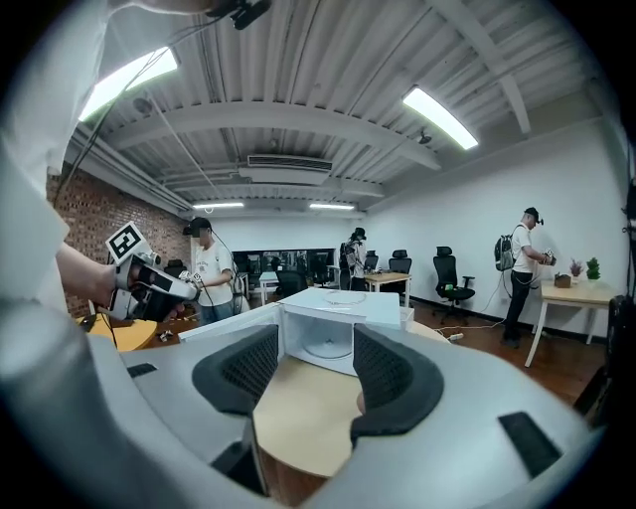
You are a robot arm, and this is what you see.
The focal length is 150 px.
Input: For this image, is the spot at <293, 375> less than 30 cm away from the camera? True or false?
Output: False
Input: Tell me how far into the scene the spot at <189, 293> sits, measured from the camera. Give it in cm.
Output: 20.8 cm, roughly.
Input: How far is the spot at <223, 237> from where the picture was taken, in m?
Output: Somewhere near 4.086 m.
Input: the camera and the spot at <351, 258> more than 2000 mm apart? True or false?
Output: True
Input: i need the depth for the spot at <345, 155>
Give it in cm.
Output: 251.6 cm, roughly.
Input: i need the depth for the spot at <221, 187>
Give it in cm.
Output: The depth is 283.1 cm.
